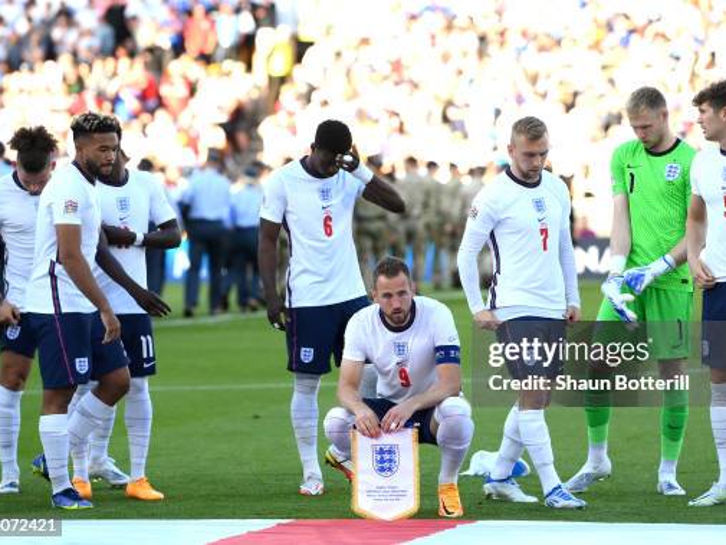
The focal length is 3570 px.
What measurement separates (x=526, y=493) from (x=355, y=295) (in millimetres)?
1666

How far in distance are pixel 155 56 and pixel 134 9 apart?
2.34 meters

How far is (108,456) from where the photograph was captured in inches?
886

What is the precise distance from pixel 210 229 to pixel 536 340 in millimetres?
33749

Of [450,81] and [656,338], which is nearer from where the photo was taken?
[656,338]

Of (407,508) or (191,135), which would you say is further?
(191,135)

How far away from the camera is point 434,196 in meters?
61.8

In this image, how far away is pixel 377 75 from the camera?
248ft

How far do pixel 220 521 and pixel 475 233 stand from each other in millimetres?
2363

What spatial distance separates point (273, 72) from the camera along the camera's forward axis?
76.2 m

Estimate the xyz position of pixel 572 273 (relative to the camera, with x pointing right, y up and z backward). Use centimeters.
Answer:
(113, -1, -1927)

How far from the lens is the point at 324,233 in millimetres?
20487

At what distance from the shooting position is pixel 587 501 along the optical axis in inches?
750

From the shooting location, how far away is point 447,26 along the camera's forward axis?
76363 mm

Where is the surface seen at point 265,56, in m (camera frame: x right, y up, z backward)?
(-2.09, 4.62, -76.46)

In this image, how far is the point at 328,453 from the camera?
1944 centimetres

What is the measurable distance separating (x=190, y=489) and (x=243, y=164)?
5138 centimetres

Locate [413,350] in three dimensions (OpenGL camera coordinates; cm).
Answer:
(26, -39, -1815)

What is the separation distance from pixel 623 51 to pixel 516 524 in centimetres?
5480

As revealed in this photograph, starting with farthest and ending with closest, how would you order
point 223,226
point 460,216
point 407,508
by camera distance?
point 460,216, point 223,226, point 407,508

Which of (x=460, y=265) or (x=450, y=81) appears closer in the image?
(x=460, y=265)

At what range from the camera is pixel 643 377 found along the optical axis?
2214cm

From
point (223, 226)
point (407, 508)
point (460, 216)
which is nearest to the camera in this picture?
point (407, 508)
